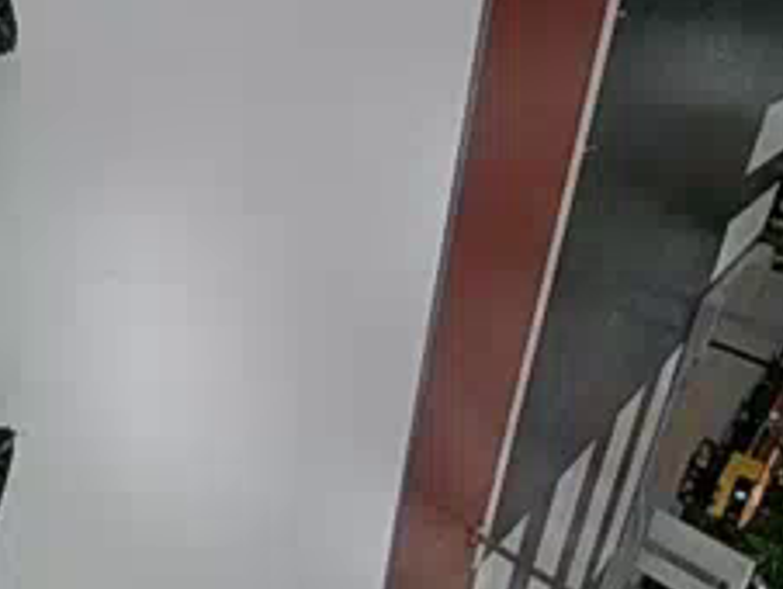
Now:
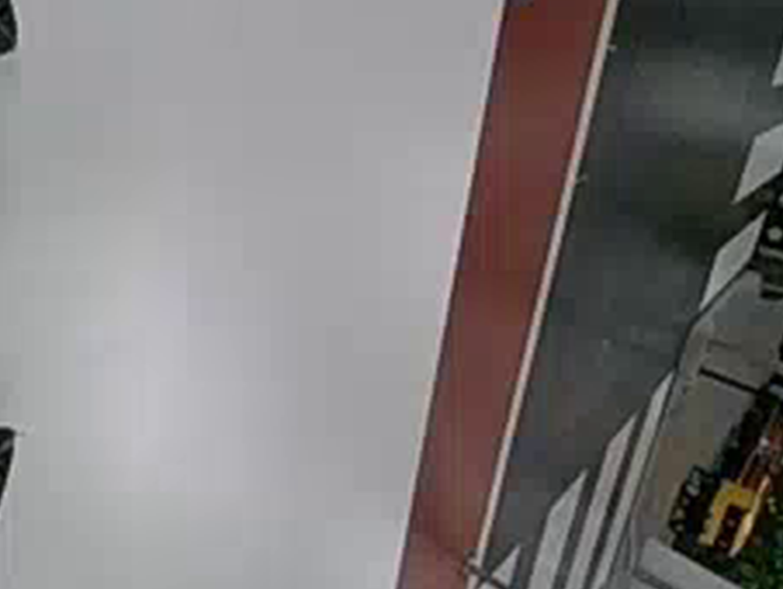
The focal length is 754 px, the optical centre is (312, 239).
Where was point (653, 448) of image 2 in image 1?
[662, 421]
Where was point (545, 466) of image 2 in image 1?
[553, 438]
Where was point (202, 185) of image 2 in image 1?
[168, 112]
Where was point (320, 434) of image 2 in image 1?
[304, 382]
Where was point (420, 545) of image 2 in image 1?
[426, 515]
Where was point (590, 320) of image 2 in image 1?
[599, 292]
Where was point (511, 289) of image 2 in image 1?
[518, 260]
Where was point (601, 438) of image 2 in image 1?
[609, 410]
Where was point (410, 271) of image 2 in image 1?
[396, 217]
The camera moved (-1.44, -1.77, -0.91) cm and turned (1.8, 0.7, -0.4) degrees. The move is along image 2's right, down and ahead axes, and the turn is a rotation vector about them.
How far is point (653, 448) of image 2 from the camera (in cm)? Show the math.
Match in image 1: (662, 421)
Lens distortion: small
Without the rotation = (662, 421) rotated by (-1.8, -0.7, 0.4) degrees = (652, 448)
Shift in x = 652 - 653 = -1 px, too small to triangulate
Depth by eye ~ 595.8 cm
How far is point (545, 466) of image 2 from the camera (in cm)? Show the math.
Match in image 1: (553, 438)
Lens distortion: small
Without the rotation = (553, 438) rotated by (-1.8, -0.7, 0.4) degrees = (543, 464)
Shift in x = 543 - 545 = -2 px, too small to triangulate
Depth by eye ~ 387.9 cm
